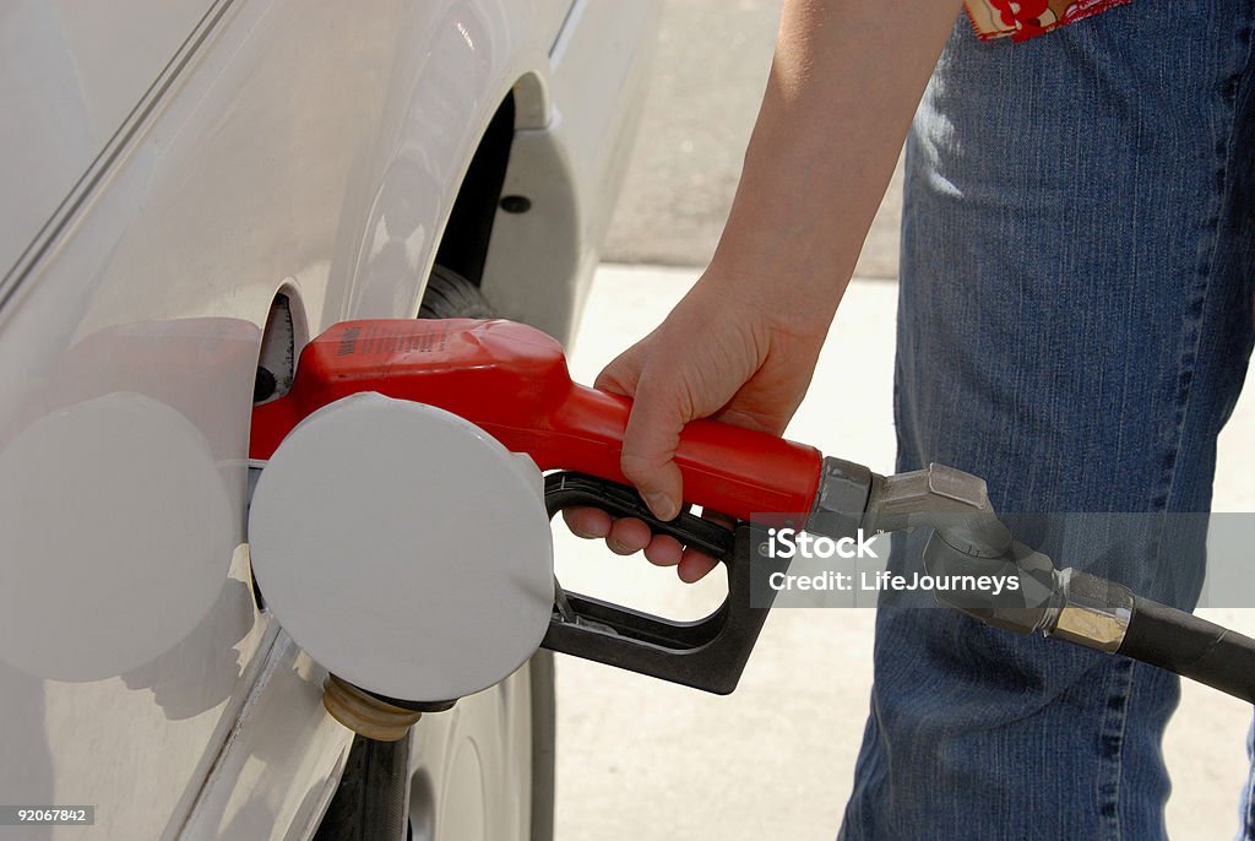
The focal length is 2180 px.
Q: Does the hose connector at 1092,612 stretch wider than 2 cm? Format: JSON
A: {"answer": true}
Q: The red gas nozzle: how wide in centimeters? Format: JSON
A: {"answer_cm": 5.4}
